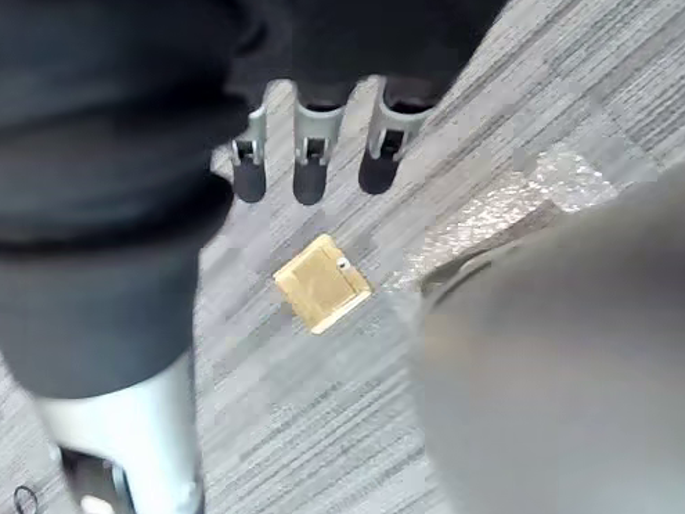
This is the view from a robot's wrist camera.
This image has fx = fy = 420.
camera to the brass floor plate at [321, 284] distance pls It's roughly 62 cm from the lens.
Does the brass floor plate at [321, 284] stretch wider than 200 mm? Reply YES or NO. NO
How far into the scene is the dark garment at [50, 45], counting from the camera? 4 cm from the camera.
